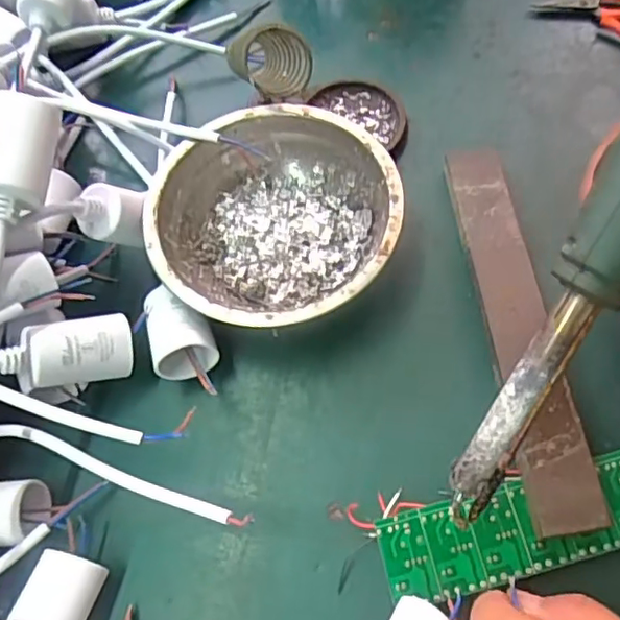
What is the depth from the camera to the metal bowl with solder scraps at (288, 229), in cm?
32.1
